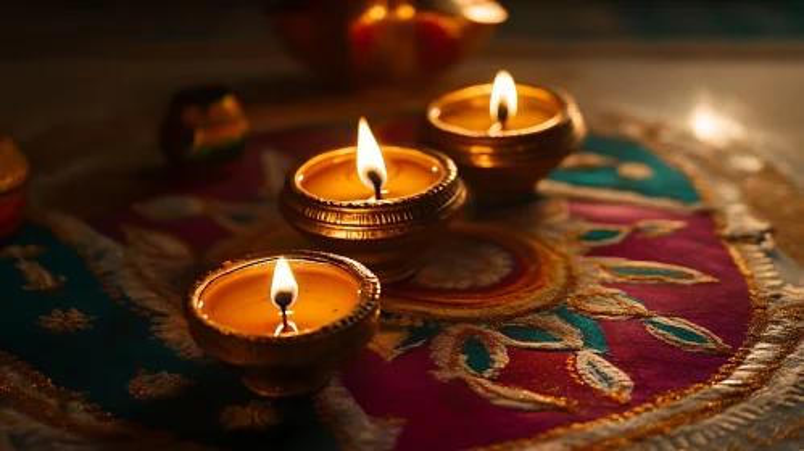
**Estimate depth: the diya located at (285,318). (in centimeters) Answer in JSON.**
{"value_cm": 51.1}

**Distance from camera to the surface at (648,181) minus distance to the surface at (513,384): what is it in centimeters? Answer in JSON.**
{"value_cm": 15.2}

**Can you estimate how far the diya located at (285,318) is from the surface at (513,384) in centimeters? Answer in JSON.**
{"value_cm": 8.4}

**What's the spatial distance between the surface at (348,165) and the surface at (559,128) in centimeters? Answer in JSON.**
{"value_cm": 8.9}

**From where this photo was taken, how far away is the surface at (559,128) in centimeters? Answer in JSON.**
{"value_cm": 63.0}

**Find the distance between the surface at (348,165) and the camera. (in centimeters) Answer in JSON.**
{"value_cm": 61.9}

